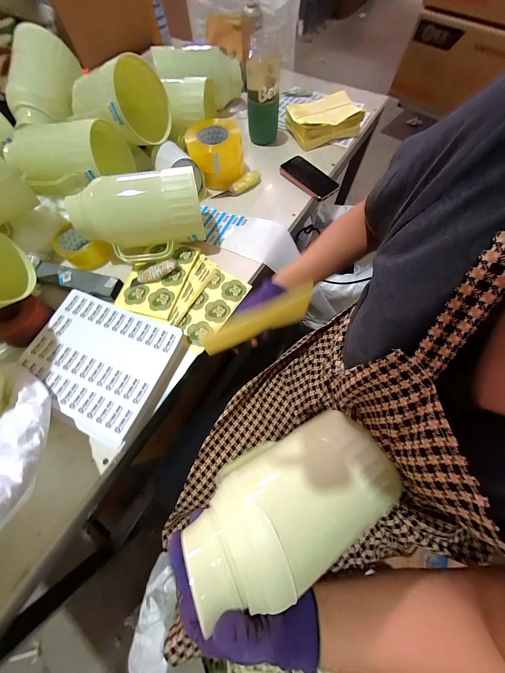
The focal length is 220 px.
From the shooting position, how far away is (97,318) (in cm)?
42.0

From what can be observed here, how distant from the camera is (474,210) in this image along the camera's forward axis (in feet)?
0.533

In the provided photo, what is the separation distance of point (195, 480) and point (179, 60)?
3.462 ft

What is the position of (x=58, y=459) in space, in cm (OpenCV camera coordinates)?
(-33.6, 21.4, 37.6)

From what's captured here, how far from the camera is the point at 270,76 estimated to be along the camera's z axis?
548 millimetres

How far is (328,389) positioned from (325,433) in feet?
0.297

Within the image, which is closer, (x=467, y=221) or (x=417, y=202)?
(x=467, y=221)

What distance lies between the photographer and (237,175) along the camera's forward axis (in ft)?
1.919

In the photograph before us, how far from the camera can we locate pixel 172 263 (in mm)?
453

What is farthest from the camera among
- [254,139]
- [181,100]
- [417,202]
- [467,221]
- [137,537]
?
[137,537]

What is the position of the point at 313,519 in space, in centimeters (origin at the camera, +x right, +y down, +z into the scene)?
(6.4, 19.1, 22.7)

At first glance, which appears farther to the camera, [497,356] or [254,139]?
[254,139]

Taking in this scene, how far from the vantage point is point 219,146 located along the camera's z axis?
511 millimetres

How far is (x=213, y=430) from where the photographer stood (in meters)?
0.360

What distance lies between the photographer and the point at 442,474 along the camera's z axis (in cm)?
19.1

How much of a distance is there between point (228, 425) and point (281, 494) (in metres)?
0.166

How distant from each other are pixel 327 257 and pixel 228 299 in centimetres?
21.3

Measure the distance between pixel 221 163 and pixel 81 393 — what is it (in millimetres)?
595

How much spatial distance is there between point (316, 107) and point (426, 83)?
1163 mm

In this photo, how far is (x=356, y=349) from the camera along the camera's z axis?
25.5cm

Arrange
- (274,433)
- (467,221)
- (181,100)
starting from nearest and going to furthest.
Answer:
1. (467,221)
2. (274,433)
3. (181,100)

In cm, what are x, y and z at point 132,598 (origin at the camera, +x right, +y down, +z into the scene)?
(-39.7, 86.4, 71.5)

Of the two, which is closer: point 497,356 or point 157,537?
point 497,356
